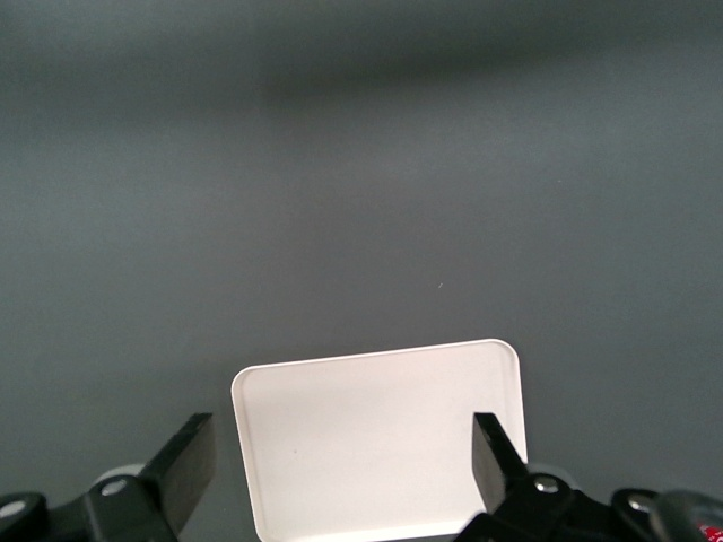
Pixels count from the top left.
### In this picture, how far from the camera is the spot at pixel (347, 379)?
Roughly 583 mm.

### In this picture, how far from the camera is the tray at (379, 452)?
Roughly 592 mm.

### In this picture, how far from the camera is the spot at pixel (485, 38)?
Roughly 536 mm.

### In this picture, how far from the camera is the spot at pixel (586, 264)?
Roughly 562 mm.

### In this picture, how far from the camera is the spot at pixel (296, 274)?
Roughly 571 mm.

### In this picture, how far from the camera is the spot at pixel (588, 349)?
Roughly 574 mm.

